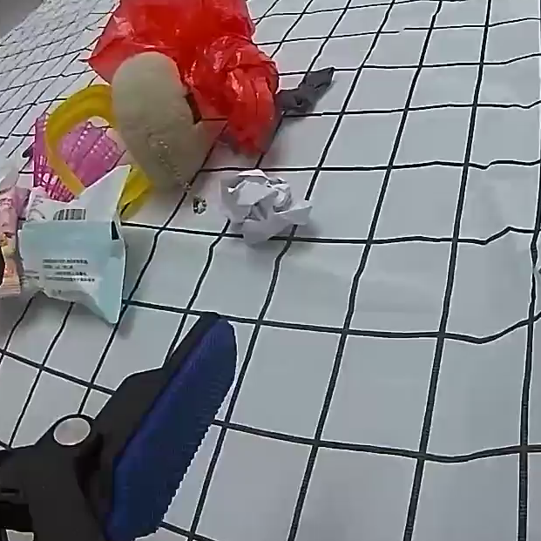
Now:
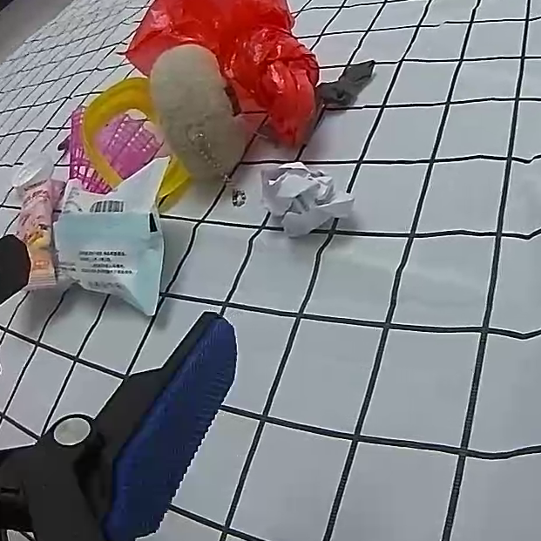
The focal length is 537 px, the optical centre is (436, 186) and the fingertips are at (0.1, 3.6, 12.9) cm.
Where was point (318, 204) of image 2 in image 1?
[277, 211]
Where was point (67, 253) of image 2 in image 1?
[31, 261]
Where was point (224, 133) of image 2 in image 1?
[184, 141]
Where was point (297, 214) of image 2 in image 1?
[256, 221]
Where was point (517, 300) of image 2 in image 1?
[474, 306]
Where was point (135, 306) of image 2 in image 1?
[98, 313]
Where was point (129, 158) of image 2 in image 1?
[91, 165]
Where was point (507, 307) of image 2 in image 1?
[463, 313]
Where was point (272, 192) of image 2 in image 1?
[231, 199]
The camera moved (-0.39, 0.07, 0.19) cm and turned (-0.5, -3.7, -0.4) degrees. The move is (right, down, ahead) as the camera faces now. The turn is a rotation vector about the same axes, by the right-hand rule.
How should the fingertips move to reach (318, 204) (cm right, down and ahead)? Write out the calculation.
Same point in image 1: (277, 211)
Lens distortion: small
Corrected for the turn = (277, 211) rotated by (0.5, 3.7, 0.4) degrees = (314, 205)
Parallax in x = 314 - 318 = -4 px, too small to triangulate
Estimated depth: about 23.6 cm
Right of the camera = (x - centre x) * depth / focal length = (318 - 436) * 23.6 / 537 = -5.2 cm
Down from the camera = (y - centre y) * depth / focal length = (204 - 186) * 23.6 / 537 = 0.8 cm
Offset = (right, down, depth) - fingertips = (-5.2, 0.8, 23.6) - (0.1, 3.6, 12.9) = (-5.3, -2.8, 10.7) cm
Is that point where the fingertips would close? no
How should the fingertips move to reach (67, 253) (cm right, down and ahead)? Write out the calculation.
Same point in image 1: (31, 261)
Lens distortion: too large to triangulate
Estimated depth: about 22.4 cm
Right of the camera: about -18.7 cm
Down from the camera: about 3.4 cm
Offset = (right, down, depth) - fingertips = (-18.7, 3.4, 22.4) - (0.1, 3.6, 12.9) = (-18.8, -0.2, 9.5) cm
Is that point where the fingertips would close? no
